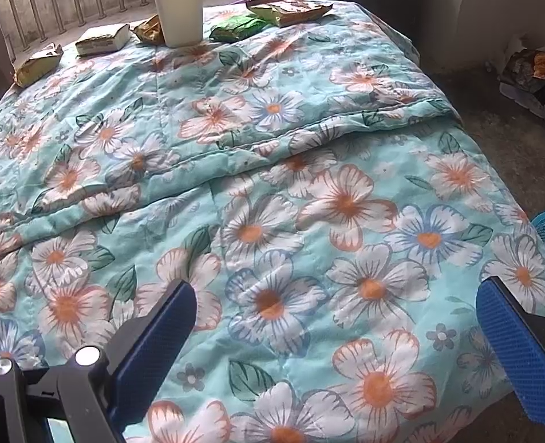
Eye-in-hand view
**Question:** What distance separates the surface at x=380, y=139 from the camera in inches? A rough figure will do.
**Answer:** About 12 inches

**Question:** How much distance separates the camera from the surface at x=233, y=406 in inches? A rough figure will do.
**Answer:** About 7 inches

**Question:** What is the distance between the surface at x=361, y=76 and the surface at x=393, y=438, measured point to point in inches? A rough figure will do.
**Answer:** About 13 inches

